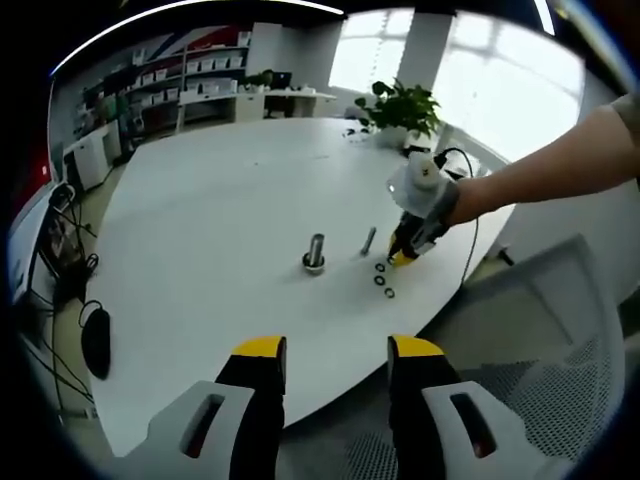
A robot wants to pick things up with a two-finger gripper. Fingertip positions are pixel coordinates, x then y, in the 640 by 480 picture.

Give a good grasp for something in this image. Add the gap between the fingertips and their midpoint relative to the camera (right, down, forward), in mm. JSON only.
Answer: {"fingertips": [[301, 251], [329, 254]], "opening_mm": 42, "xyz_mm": [-26, 12, 309]}

